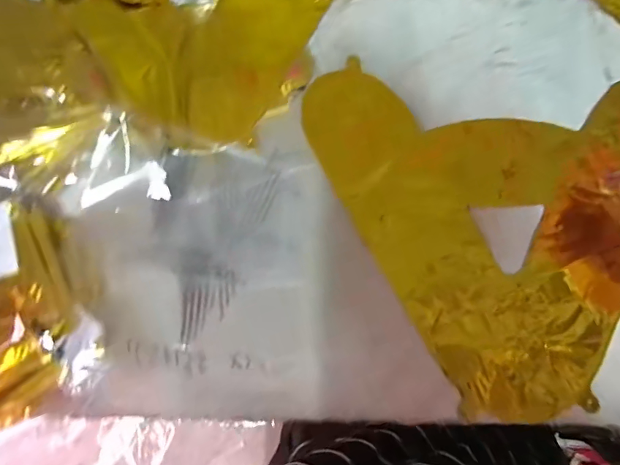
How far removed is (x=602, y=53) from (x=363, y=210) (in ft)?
1.000

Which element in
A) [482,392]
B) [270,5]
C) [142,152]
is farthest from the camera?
[270,5]

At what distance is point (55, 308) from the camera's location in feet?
1.138

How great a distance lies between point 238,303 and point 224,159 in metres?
0.141

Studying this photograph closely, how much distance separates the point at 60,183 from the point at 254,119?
0.186 meters

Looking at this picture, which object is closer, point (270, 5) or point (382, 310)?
point (382, 310)

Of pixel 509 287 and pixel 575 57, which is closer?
pixel 509 287

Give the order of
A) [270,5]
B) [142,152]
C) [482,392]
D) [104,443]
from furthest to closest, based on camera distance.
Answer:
[104,443], [270,5], [142,152], [482,392]

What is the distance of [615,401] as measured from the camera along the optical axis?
0.680 meters

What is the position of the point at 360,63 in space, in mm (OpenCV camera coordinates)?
(54, -179, 436)

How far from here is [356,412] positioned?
359 mm

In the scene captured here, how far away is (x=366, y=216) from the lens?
1.325 feet

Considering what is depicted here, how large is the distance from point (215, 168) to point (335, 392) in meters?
0.239

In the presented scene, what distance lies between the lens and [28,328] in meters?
0.331

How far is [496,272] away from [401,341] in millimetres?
111

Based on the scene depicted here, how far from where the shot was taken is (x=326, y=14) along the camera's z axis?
0.446 metres

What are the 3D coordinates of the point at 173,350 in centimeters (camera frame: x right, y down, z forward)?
(-12.0, 10.5, 37.3)

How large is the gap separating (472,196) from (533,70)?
0.164 meters

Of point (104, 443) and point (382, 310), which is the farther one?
point (104, 443)

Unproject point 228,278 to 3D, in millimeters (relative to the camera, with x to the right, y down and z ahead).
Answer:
(-76, 43, 391)

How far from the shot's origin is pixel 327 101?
0.414 meters

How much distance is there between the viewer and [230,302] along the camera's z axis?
384mm

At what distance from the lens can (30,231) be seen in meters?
0.366
